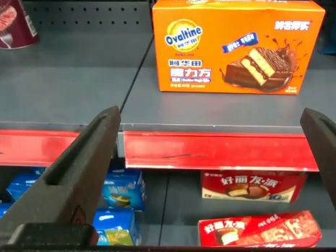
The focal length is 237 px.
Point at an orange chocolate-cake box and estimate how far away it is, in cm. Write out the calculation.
Position in the image: (236, 46)
Endpoints: (154, 44), (313, 47)
Apparent size = sqrt((313 - 154)^2 + (47 - 44)^2) = 159 px
Physical size ≈ 18.1 cm
Distance from the camera = focal length * physical size / apparent size = 237 * 18.1 / 159 = 27.0 cm
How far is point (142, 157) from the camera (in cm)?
26.2
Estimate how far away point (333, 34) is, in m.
0.404
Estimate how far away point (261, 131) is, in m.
0.257
